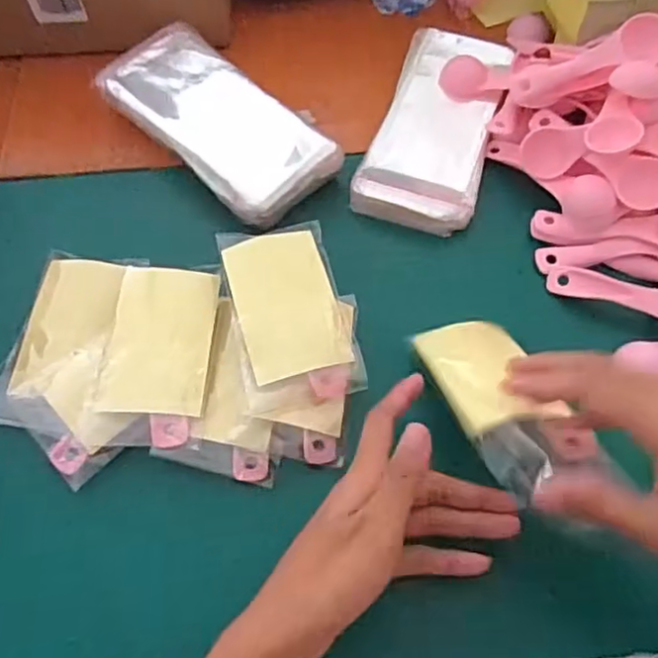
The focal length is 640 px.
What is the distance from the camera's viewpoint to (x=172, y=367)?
380 mm

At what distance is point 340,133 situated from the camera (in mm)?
496

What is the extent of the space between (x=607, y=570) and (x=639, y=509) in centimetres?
9.5

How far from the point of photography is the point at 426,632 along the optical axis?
341 millimetres

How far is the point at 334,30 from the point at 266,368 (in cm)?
34.9

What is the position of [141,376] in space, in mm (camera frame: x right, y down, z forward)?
(-108, 26, 379)

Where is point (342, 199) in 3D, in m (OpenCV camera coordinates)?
(0.011, -0.098, 0.470)

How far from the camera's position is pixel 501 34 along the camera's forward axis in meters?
0.539

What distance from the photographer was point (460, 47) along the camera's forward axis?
1.645 feet

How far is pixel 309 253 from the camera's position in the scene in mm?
404

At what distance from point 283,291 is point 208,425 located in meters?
0.090

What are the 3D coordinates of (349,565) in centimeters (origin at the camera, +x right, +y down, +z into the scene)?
(0.9, 9.9, 27.6)

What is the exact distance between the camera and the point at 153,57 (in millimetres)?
479

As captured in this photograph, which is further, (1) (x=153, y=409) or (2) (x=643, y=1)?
(2) (x=643, y=1)

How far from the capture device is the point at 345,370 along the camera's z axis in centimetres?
37.8

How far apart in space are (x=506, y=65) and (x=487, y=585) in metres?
0.380

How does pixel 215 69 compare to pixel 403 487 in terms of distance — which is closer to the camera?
pixel 403 487

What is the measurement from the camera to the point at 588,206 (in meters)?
0.423

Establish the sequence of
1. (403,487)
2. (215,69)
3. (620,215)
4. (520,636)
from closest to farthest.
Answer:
1. (403,487)
2. (520,636)
3. (620,215)
4. (215,69)

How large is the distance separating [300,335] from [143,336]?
94 millimetres

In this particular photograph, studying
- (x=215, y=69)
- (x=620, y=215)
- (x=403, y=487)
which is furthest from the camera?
(x=215, y=69)

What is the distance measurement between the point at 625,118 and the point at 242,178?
25.9 cm

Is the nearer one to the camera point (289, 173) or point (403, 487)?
point (403, 487)
